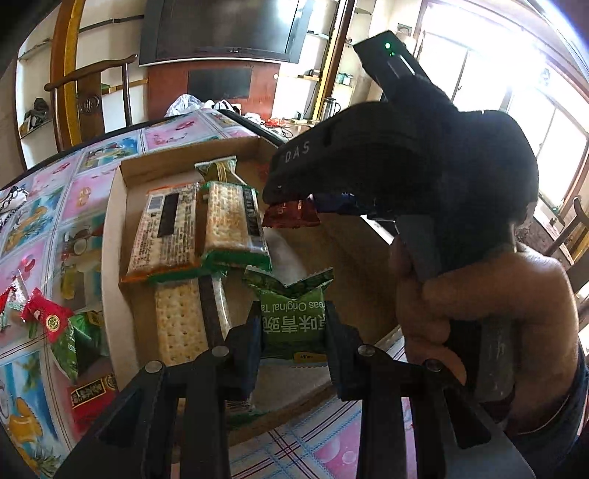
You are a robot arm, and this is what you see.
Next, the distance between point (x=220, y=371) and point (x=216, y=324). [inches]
~2.3 inches
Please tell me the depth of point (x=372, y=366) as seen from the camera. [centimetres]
Approximately 6.8 centimetres.
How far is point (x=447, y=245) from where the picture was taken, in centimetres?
Its depth is about 7.6 centimetres.
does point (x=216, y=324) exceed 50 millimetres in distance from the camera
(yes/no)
yes
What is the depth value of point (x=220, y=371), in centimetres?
Point (x=220, y=371) sits about 6.8 centimetres away.
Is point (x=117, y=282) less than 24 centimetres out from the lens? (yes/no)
yes
